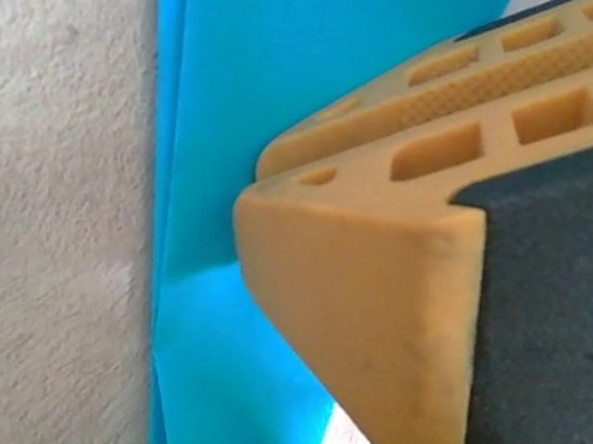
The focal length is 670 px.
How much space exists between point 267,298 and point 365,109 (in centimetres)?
2.7

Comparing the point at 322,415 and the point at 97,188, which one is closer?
the point at 97,188

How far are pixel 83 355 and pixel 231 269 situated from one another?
0.022 metres

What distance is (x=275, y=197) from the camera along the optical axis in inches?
2.99

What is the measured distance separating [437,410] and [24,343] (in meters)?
0.049

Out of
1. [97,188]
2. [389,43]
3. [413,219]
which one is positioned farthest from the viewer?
[389,43]

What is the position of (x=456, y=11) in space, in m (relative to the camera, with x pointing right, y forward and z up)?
(0.025, 0.107, 0.033)

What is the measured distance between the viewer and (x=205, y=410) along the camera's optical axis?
0.314 feet

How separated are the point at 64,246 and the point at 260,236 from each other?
0.91 inches

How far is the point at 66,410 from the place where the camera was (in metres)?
0.085

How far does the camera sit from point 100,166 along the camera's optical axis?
0.265ft

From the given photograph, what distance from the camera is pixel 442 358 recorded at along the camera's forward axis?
0.060 meters

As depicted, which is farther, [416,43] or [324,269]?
[416,43]

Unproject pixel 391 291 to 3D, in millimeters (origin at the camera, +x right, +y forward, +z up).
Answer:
(9, 61, -6)

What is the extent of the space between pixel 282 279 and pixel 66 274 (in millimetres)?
26

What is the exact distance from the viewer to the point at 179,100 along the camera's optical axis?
0.273ft

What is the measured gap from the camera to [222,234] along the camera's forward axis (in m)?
0.091

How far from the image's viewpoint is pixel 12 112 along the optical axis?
2.89 inches

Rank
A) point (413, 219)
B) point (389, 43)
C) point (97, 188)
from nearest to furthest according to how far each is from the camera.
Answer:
point (413, 219)
point (97, 188)
point (389, 43)

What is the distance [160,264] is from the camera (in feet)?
0.285

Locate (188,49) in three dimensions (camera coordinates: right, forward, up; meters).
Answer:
(-0.013, 0.082, 0.021)

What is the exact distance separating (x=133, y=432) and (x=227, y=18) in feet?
0.185
